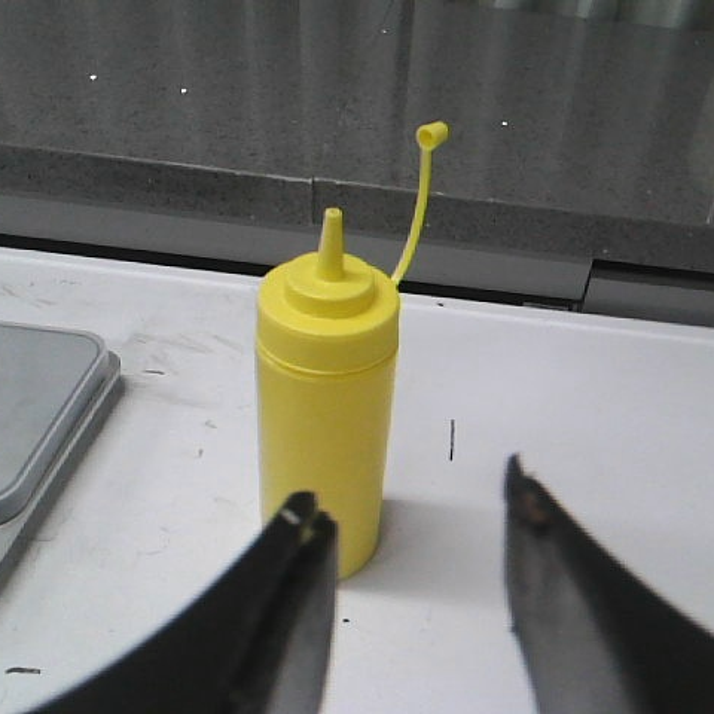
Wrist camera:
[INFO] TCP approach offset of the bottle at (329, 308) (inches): 7.0
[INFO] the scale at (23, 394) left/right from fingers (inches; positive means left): 8.8
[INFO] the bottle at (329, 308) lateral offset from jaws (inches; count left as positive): 1.3
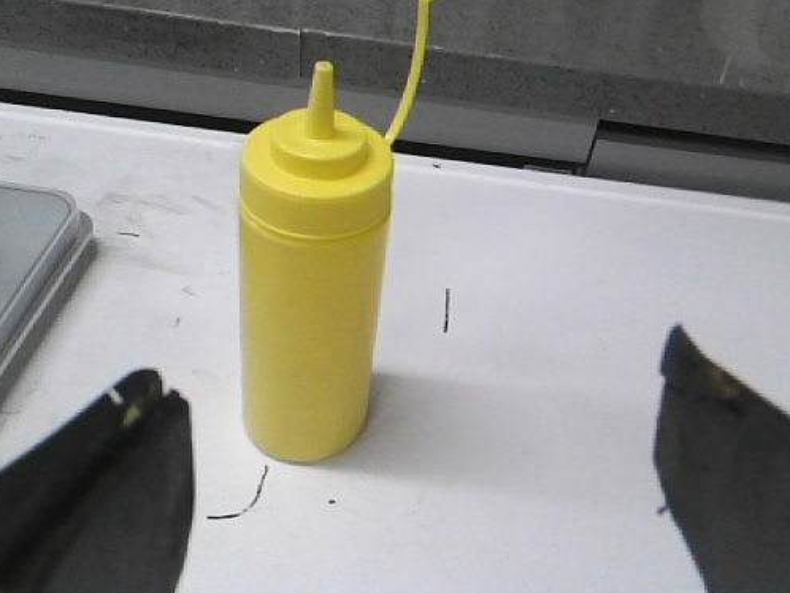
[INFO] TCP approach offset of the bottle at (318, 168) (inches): 7.0
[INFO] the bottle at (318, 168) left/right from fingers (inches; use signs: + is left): 1.4
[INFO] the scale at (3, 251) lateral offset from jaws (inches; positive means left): 8.7
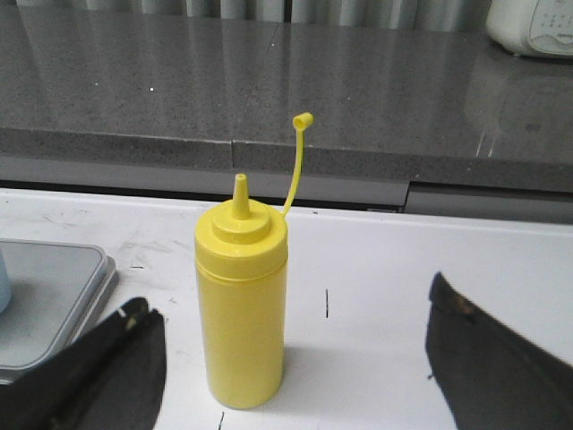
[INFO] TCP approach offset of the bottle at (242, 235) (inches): 5.7
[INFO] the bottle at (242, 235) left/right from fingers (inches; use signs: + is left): 1.2
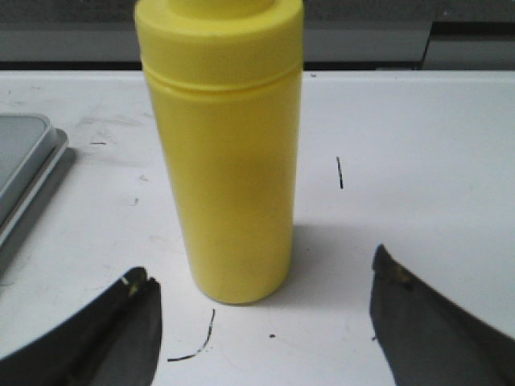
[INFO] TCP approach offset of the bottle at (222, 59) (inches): 1.4
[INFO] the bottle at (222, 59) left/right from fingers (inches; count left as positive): 0.5
